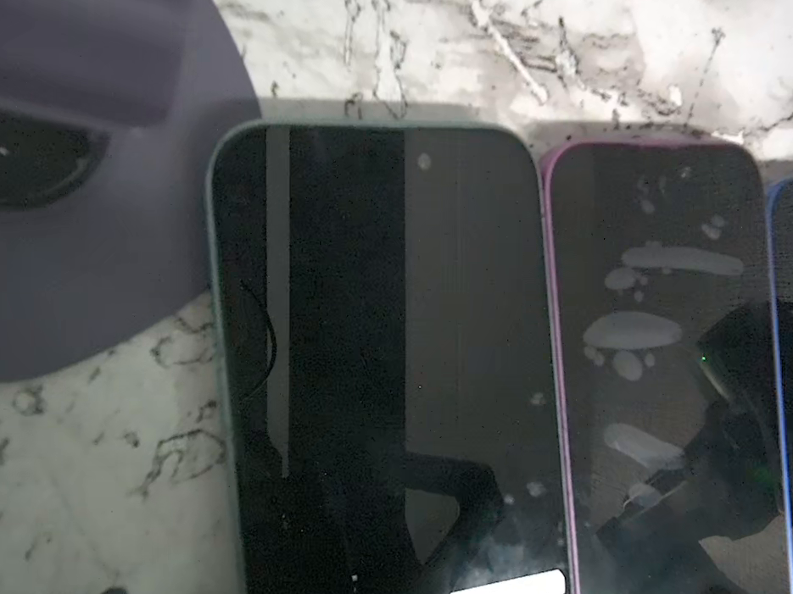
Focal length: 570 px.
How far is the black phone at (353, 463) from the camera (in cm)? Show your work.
Physical size ≈ 7.0 cm
Edge pixels: (233, 473), (559, 446)
Size in the image = √((559 − 233)² + (473 − 446)²) = 327 px
Distance from the camera = focal length × physical size ÷ size in the image = 570 × 7.0 ÷ 327 = 12.2 cm
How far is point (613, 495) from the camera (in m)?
0.134
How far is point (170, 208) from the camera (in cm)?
10.8
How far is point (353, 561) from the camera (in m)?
0.111
